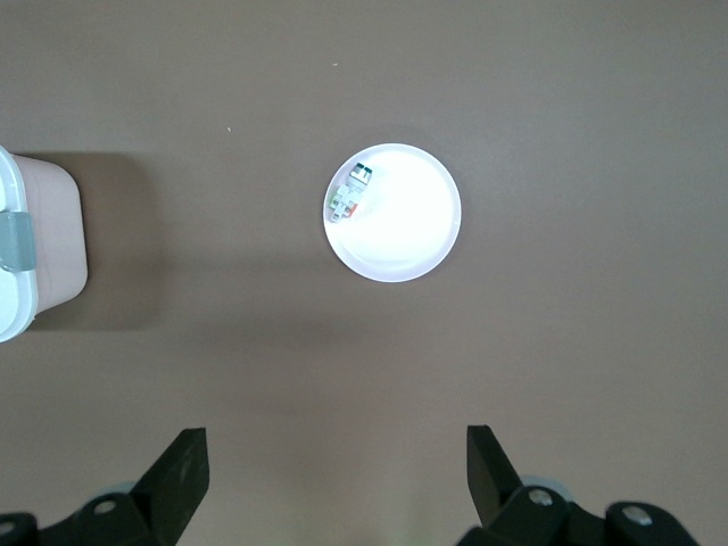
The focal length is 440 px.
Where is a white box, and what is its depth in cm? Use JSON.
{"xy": [17, 245], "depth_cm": 47.6}
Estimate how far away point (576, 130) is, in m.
0.584
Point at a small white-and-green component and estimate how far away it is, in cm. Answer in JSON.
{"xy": [350, 190], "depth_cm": 57.8}
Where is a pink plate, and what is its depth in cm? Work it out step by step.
Location: (403, 226)
Edge pixels: (392, 143), (392, 282)
Apparent size = 282 − 143 = 139 px
Physical size ≈ 18.8 cm
Distance from the camera = focal length × physical size ÷ apparent size = 440 × 18.8 ÷ 139 = 59.5 cm
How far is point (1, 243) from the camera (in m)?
0.473
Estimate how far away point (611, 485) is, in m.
0.658
